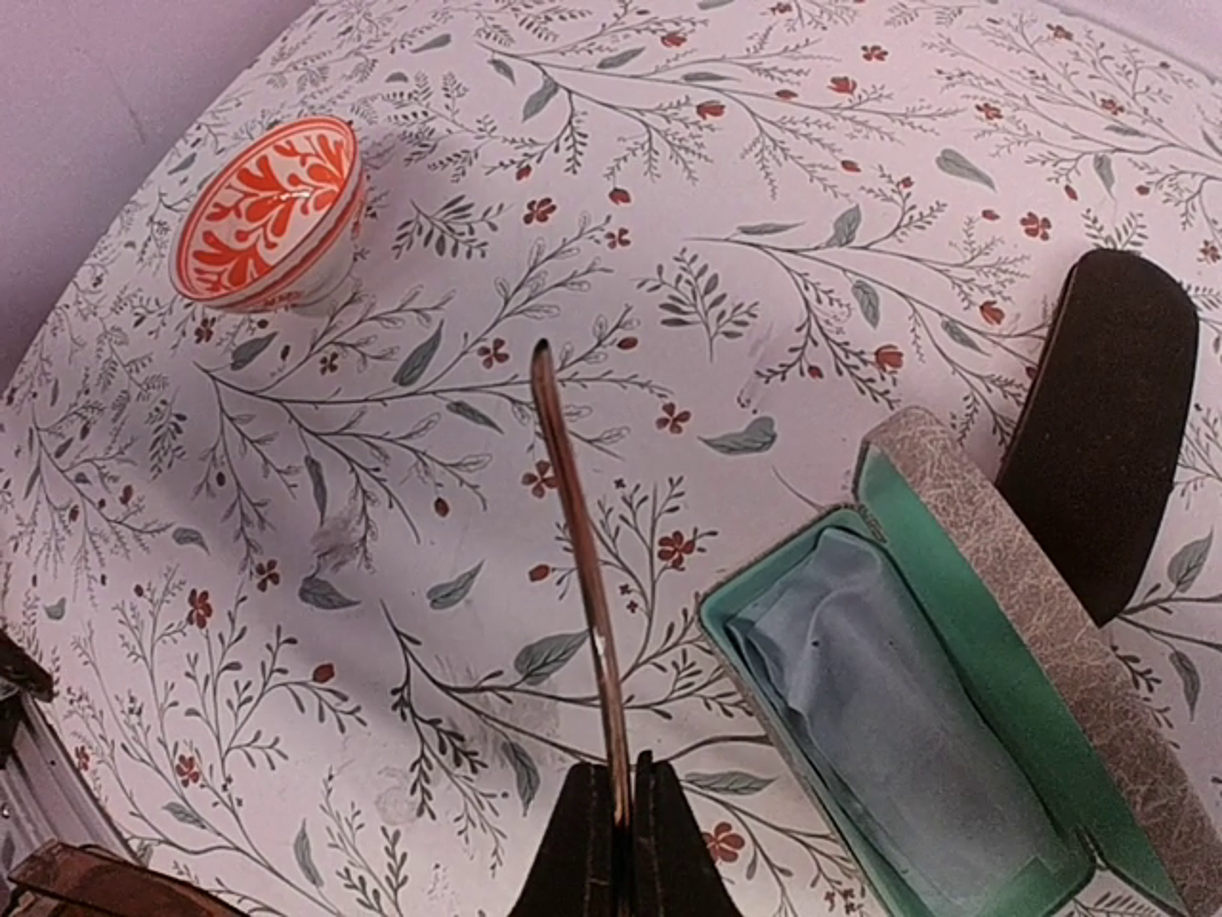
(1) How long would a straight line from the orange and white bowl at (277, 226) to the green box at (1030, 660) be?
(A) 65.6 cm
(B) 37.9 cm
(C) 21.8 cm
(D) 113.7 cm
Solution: (B) 37.9 cm
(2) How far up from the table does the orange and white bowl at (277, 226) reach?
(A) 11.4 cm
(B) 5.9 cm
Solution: (B) 5.9 cm
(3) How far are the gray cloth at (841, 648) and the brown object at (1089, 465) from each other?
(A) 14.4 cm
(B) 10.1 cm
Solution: (B) 10.1 cm
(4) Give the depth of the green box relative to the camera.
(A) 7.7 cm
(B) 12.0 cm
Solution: (B) 12.0 cm
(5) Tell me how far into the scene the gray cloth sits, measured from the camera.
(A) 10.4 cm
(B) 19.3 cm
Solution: (B) 19.3 cm
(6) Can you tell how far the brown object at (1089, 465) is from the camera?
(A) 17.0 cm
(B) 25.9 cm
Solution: (A) 17.0 cm
